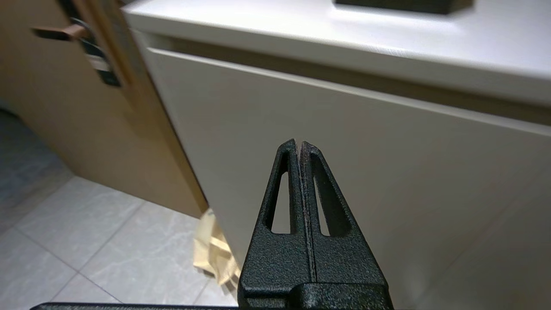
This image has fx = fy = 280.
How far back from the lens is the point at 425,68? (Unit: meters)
0.264 meters.

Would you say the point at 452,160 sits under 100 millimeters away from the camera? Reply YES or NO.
NO.

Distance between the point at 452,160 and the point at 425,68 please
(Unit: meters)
0.119 meters.

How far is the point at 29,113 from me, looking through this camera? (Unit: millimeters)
1001 millimeters.

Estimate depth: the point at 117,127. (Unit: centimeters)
79.5 centimeters.

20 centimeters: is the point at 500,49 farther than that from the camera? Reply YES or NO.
YES.

